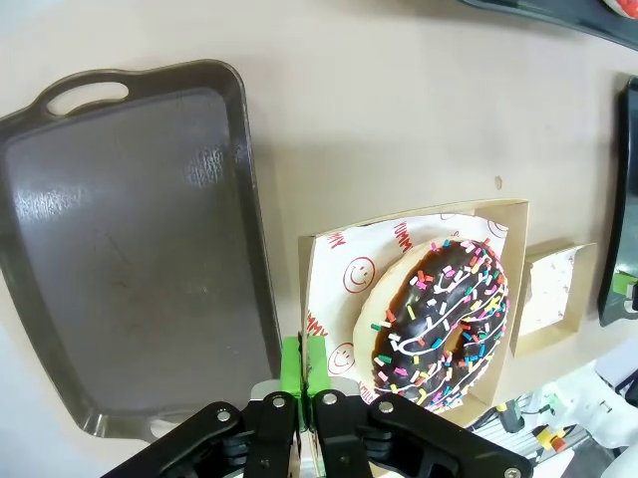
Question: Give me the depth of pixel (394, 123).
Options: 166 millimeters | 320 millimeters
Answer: 320 millimeters

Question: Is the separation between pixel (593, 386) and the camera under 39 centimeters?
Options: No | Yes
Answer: No

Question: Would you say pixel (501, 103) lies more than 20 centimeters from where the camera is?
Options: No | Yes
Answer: Yes

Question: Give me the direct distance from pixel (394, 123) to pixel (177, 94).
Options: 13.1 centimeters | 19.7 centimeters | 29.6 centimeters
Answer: 19.7 centimeters

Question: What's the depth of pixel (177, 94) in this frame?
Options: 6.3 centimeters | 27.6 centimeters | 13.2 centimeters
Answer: 27.6 centimeters

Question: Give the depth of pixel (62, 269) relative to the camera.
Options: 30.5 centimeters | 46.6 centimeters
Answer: 30.5 centimeters

